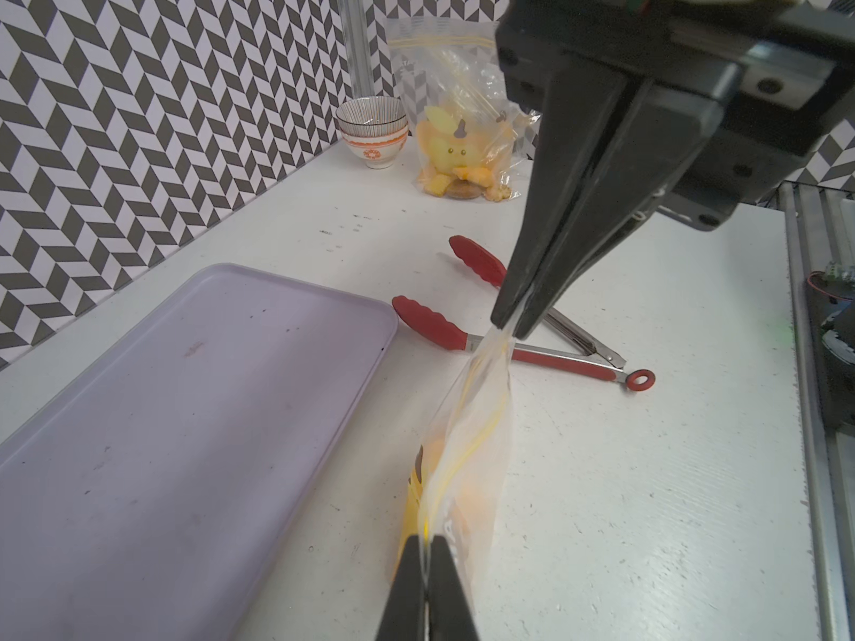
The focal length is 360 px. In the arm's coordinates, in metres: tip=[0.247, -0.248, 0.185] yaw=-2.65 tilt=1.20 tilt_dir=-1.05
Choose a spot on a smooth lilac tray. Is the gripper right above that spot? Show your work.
Smooth lilac tray: at (111, 530)
Going straight down, the gripper lands at: (423, 618)
Gap right in the image: about -0.225 m
Gap up in the image: about 0.049 m
Image right, in the arm's axes = (cos(yaw), sin(yaw)) = (cos(-2.65), sin(-2.65)) = (-0.882, -0.472)
Image up, in the arm's axes = (-sin(yaw), cos(yaw)) = (0.472, -0.882)
Move = gap right * image right + gap up * image up = -0.225 * (-0.882, -0.472) + 0.049 * (0.472, -0.882) = (0.222, 0.063) m
New position = tip + move = (0.247, -0.248) + (0.222, 0.063) = (0.469, -0.185) m
Length of the move = sqrt(0.222^2 + 0.063^2) = 0.231 m
Lined up (within 0.02 m)? 0.231 >= 0.02, so no
